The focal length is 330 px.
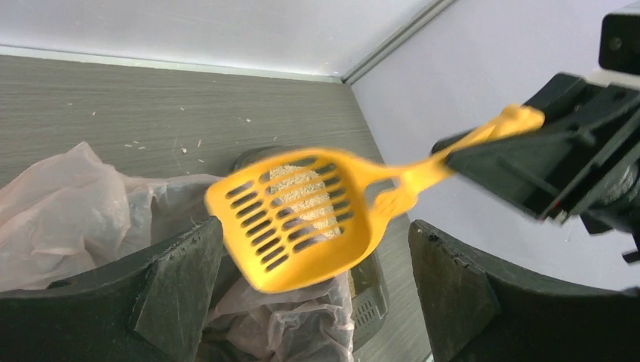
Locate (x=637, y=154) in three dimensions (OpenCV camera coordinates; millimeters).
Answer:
(201, -18, 204)

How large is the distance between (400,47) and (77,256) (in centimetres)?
85.3

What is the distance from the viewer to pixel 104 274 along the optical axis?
0.265 feet

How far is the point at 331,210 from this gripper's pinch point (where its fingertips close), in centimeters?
9.8

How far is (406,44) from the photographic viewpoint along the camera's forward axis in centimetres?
83.8

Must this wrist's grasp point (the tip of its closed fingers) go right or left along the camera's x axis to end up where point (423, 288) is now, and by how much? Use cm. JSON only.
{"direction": "right", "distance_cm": 4.2}

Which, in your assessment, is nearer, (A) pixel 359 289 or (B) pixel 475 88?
(A) pixel 359 289

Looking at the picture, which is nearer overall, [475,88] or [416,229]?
[416,229]

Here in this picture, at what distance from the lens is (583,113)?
205 mm

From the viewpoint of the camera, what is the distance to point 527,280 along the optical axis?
0.07 meters

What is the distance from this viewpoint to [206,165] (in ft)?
1.79

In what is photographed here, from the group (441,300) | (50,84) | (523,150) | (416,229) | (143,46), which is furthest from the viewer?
(143,46)

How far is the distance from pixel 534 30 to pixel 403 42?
0.29 meters

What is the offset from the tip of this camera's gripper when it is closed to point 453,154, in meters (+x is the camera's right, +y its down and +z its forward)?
(0.090, -0.037, 0.064)

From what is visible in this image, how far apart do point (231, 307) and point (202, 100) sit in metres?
0.40

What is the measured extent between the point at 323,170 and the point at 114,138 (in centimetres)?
38.4

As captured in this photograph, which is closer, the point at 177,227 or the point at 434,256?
the point at 434,256

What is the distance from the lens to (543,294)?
0.06m

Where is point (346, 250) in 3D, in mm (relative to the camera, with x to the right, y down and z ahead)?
(20, 53, 253)

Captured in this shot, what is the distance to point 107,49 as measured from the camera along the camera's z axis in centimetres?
50.3

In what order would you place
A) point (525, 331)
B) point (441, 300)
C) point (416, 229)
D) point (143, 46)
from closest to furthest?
point (525, 331) → point (441, 300) → point (416, 229) → point (143, 46)

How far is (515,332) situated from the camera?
0.07 metres

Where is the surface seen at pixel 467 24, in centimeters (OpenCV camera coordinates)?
(33.7, -36.2, 73.8)

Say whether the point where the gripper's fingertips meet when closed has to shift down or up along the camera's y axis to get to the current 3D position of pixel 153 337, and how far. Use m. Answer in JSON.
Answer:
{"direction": "down", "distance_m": 0.024}

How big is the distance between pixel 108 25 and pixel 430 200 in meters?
0.77

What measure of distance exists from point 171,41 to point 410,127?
1.957 ft

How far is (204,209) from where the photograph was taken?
0.26 meters
